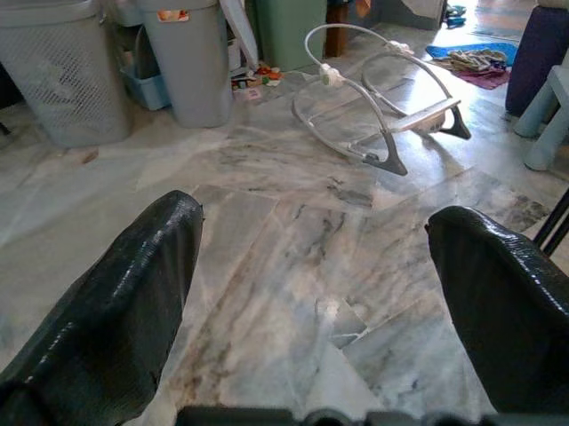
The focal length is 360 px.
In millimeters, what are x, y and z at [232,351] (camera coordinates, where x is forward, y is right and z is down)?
(813, -114, 314)

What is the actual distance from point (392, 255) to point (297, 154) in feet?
1.748

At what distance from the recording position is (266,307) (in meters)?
0.887

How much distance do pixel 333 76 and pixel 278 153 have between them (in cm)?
33.0

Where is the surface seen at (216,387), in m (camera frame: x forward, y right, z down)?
(0.760, -0.140, 0.368)

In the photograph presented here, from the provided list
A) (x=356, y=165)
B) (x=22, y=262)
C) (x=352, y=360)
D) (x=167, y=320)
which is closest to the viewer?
(x=167, y=320)

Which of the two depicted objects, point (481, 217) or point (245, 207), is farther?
point (245, 207)

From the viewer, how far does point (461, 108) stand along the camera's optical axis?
1.519 metres

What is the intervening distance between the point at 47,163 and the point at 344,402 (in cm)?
131.6

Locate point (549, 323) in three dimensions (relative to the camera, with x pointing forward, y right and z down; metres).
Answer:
(0.062, 0.046, 0.019)

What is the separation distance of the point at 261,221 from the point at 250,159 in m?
0.322

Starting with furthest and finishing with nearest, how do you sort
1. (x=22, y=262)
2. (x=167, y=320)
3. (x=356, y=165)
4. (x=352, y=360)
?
1. (x=356, y=165)
2. (x=22, y=262)
3. (x=352, y=360)
4. (x=167, y=320)

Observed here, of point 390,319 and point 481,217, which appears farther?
point 390,319

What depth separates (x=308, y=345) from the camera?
0.816 meters

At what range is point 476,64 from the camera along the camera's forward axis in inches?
69.89

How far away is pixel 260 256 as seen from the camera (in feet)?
3.277

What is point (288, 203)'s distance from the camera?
114.3cm

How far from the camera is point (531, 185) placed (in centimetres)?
116.7

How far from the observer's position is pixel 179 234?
0.081m

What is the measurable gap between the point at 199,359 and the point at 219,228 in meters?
0.391

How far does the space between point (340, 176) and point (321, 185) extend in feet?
0.264

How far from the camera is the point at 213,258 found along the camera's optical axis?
1000 mm

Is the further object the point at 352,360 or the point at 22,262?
the point at 22,262
